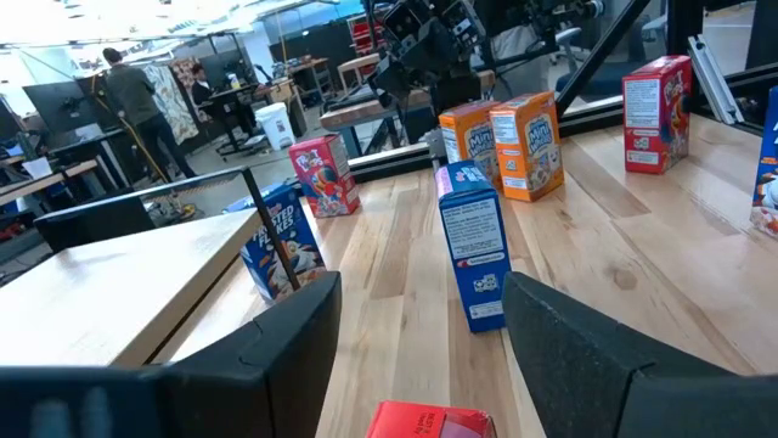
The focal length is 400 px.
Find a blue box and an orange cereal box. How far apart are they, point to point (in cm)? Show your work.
Blue box: pixel (468, 202), depth ≈ 27.5 cm
Orange cereal box: pixel (525, 125), depth ≈ 47.0 cm
Offset across the image ≈ 14.7 cm
Depth offset = 47.0 - 27.5 = 19.5 cm
Total distance = √(offset across the image² + depth offset²) = √(14.7² + 19.5²) = 24.4 cm
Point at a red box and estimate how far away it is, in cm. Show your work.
Location: (658, 86)
Edge pixels: (657, 60), (657, 173)
Apparent size = 173 - 60 = 113 px
Actual size ≈ 13.3 cm
Distance = focal length × actual size / apparent size = 400 × 13.3 / 113 = 47.1 cm
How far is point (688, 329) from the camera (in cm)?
27.5
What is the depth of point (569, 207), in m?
0.47
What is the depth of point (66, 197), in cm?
321.2
